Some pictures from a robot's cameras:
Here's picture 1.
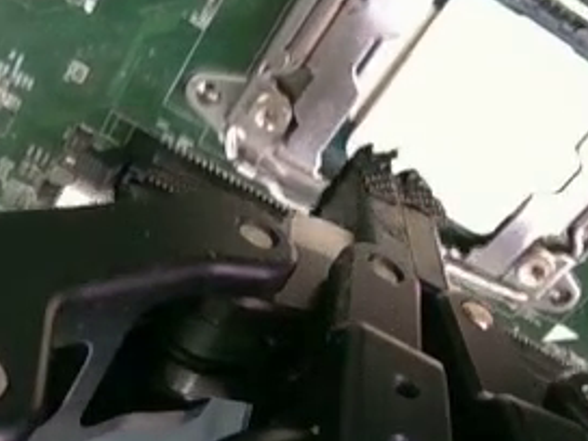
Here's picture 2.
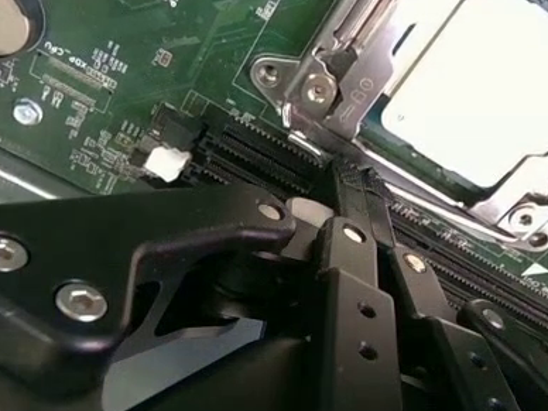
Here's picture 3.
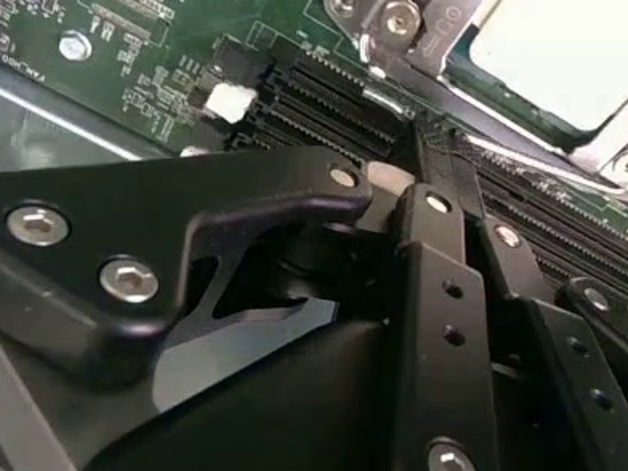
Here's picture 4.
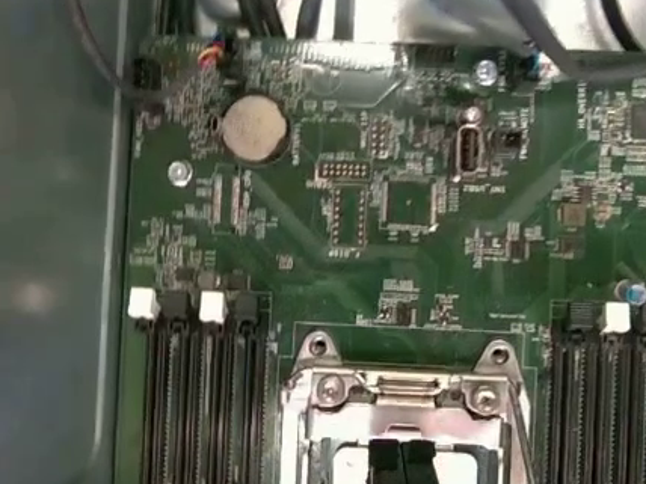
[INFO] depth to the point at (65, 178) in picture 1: 0.19 m
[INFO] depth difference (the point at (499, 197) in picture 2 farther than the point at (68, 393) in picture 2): 0.08 m
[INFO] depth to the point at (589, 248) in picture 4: 0.18 m
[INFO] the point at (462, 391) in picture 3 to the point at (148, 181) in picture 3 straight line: 0.05 m
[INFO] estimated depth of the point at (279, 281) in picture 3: 0.11 m
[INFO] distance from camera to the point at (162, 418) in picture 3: 0.07 m
